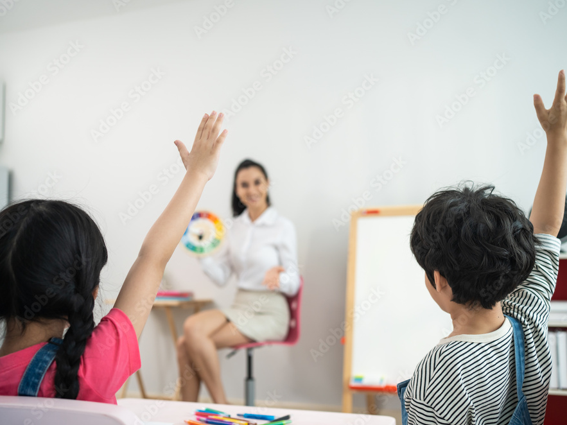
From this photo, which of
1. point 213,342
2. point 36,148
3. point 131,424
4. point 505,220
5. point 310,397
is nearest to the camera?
point 131,424

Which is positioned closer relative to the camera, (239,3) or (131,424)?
(131,424)

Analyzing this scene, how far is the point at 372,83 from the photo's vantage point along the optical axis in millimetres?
3453

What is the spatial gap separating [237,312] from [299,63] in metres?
1.79

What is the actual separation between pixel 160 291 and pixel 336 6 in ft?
7.75

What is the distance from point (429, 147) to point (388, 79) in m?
0.54

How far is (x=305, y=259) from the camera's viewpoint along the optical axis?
3.51 m

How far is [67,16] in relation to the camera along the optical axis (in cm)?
420

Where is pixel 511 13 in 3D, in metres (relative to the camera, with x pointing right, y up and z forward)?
(1.41, 1.23, 3.15)

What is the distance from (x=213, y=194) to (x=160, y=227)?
9.49 ft

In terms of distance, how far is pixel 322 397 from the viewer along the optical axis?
11.2 feet

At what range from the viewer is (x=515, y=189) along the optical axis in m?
3.06

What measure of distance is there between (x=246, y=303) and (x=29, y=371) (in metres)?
2.31

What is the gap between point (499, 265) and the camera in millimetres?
843

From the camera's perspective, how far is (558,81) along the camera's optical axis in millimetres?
968

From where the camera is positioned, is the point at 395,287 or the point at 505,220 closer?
the point at 505,220

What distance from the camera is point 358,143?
346 cm

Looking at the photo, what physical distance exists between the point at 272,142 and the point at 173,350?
1692 millimetres

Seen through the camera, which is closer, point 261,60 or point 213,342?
point 213,342

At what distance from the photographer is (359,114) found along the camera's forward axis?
136 inches

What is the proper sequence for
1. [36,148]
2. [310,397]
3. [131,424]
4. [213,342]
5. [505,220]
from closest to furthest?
1. [131,424]
2. [505,220]
3. [213,342]
4. [310,397]
5. [36,148]

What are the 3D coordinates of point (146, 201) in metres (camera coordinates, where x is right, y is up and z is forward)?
(-1.05, 0.08, 3.98)

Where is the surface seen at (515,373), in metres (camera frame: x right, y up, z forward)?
(0.40, -0.28, 0.88)
